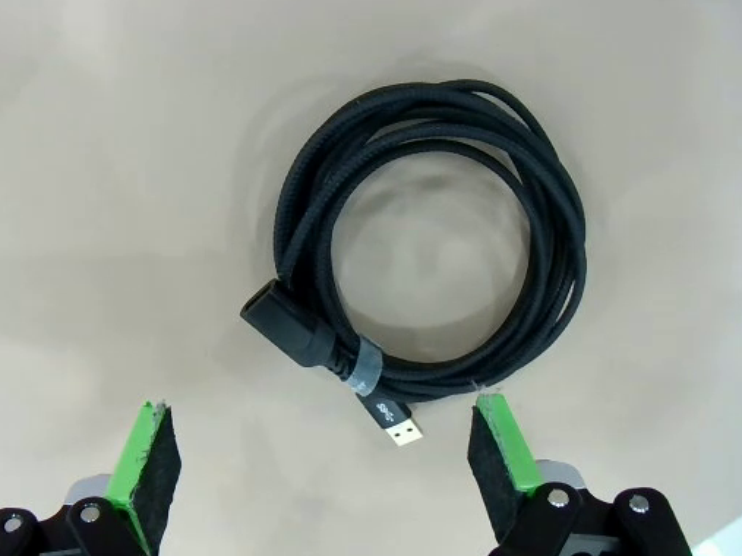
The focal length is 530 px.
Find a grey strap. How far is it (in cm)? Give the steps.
Position in the image: (369, 366)
Edge pixels: (358, 393), (374, 344)
Size in the image = sqrt((374 - 358)**2 + (393 - 344)**2) = 52 px
Actual size ~ 2.0 cm
Depth = focal length * actual size / size in the image = 530 * 2.0 / 52 = 20.4 cm
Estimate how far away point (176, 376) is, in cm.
21.0
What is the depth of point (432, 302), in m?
0.211
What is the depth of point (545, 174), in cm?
17.2
